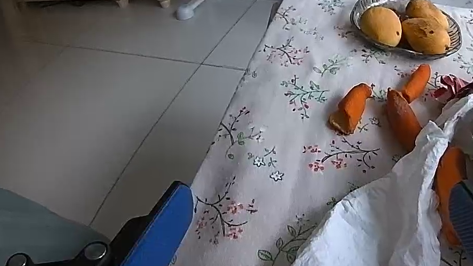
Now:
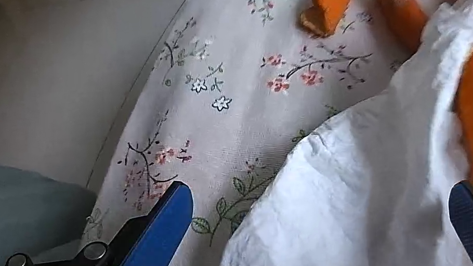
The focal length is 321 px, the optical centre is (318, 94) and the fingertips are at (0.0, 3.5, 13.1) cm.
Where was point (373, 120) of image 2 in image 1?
[381, 194]
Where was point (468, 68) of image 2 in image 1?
[444, 162]
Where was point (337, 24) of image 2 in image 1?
[355, 125]
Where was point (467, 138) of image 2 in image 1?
[441, 207]
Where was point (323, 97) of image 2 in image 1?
[346, 177]
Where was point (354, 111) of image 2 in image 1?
[369, 187]
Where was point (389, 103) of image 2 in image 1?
[392, 183]
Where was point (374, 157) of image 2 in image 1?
[381, 216]
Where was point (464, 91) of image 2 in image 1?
[440, 177]
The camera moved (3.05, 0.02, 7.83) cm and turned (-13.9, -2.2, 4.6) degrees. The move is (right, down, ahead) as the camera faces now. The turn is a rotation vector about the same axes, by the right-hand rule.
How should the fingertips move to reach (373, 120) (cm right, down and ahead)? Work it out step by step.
Same point in image 1: (381, 194)
Lens distortion: too large to triangulate
Depth by eye ≈ 13.6 cm
Right of the camera = (x − centre x) × depth ÷ focal length = (373 − 318) × 13.6 ÷ 321 = 2.3 cm
Down from the camera = (y − centre y) × depth ÷ focal length = (120 − 94) × 13.6 ÷ 321 = 1.1 cm
From the fingertips = (right, down, depth) − fingertips = (2.3, 1.1, 13.6) − (0.0, 3.5, 13.1) = (2.3, -2.4, 0.5) cm
Between the fingers? no
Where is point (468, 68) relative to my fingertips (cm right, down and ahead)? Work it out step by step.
Same point in image 1: (444, 162)
Lens distortion: too large to triangulate
Depth by eye ≈ 14.7 cm
Right of the camera ≈ 7.4 cm
Down from the camera ≈ -1.3 cm
From the fingertips = (right, down, depth) − fingertips = (7.4, -1.3, 14.7) − (0.0, 3.5, 13.1) = (7.4, -4.8, 1.6) cm
Between the fingers? no
